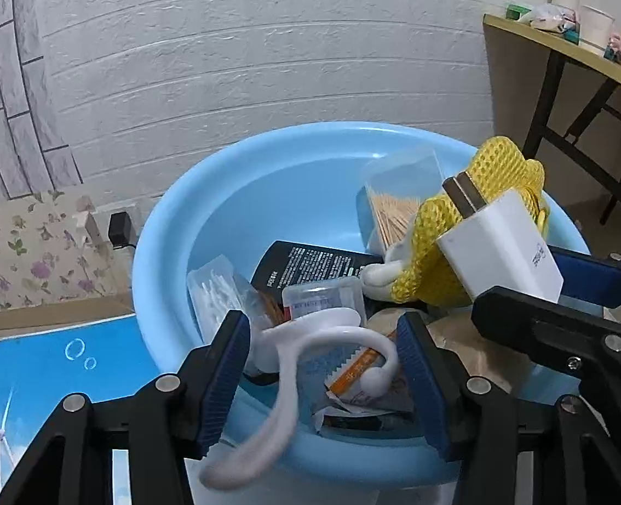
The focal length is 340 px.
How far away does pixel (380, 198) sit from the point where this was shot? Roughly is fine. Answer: Approximately 10 in
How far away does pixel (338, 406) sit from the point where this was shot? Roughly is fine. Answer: Approximately 5 in
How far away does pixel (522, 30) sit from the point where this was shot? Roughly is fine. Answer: Approximately 18 in
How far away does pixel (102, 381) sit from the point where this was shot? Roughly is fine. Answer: Approximately 8 in
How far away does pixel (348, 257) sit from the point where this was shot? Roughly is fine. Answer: Approximately 10 in
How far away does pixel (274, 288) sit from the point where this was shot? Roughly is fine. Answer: Approximately 9 in
